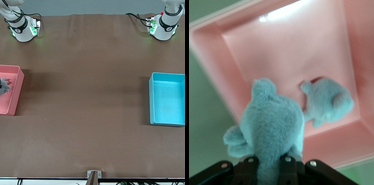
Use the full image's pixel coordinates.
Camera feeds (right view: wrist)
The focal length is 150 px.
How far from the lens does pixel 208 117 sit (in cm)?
34.2

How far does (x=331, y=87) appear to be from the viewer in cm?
26.8

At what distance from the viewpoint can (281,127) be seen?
0.437ft

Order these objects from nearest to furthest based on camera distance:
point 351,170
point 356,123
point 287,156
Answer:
point 287,156, point 356,123, point 351,170

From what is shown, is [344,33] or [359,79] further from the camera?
[359,79]

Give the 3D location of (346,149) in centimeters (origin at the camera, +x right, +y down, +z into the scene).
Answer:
(13.9, 12.3, 31.7)

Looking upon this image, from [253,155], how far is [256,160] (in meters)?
0.010

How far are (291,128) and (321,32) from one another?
20.8 centimetres

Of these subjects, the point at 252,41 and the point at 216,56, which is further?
the point at 252,41

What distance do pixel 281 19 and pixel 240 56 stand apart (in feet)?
0.328

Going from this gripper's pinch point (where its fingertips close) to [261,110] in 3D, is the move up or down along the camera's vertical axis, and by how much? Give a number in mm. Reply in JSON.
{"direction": "up", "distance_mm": 43}

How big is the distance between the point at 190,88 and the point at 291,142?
27.1 cm

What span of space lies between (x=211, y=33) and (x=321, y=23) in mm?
185

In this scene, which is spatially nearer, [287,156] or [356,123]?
[287,156]

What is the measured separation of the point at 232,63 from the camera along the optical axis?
0.279 metres

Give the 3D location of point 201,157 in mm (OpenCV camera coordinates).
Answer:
(-212, 172, 395)

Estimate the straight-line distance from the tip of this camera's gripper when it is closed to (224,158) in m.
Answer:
0.301

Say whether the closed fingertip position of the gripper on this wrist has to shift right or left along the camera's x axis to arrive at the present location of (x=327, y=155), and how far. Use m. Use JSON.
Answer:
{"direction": "right", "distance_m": 0.111}

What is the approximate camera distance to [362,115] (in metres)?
0.348

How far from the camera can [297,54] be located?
0.288 metres

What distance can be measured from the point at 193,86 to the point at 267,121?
9.63 inches

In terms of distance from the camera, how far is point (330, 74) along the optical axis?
0.309 meters

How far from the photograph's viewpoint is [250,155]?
0.417 ft

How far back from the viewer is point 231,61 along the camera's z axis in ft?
0.899

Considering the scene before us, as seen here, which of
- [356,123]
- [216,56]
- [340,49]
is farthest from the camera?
[356,123]

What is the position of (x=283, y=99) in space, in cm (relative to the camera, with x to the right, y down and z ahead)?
(0.2, 0.7, 16.1)

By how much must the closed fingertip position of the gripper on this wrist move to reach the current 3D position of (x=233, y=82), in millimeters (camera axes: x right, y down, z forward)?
(-74, -77, 96)
